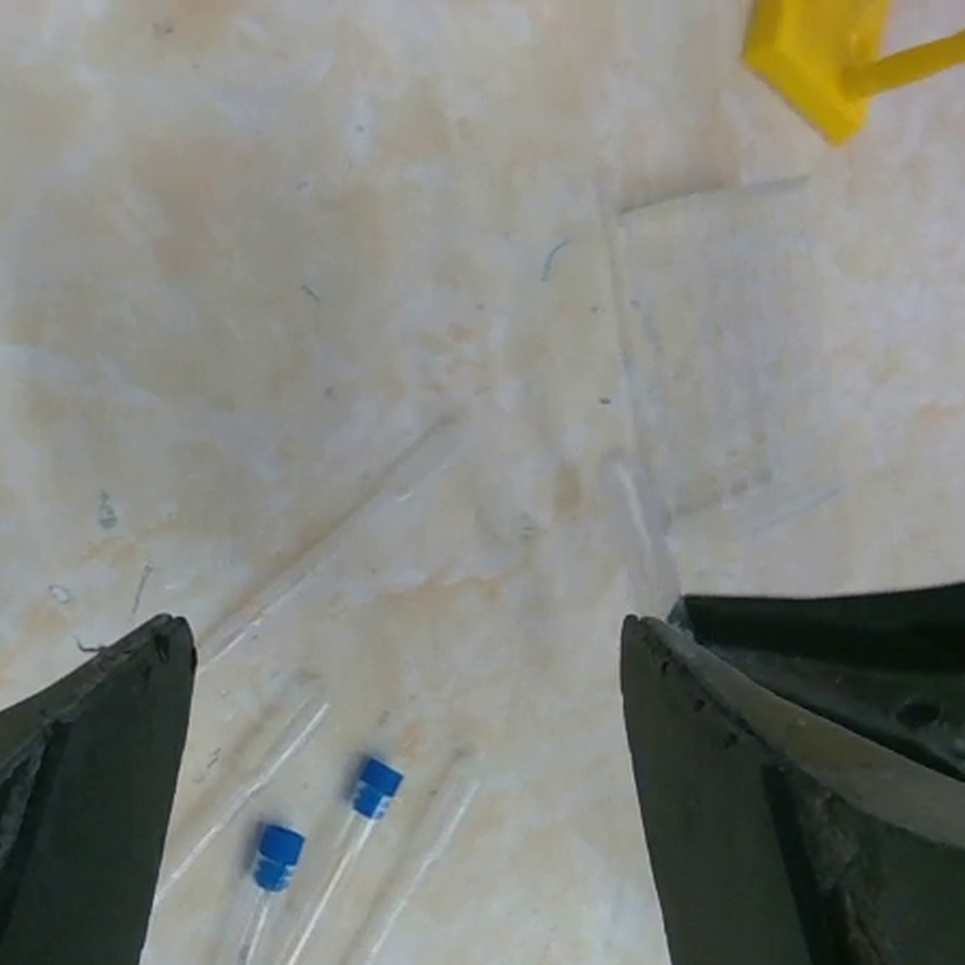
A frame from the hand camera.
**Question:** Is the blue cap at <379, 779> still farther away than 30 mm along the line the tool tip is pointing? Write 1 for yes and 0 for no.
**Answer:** 1

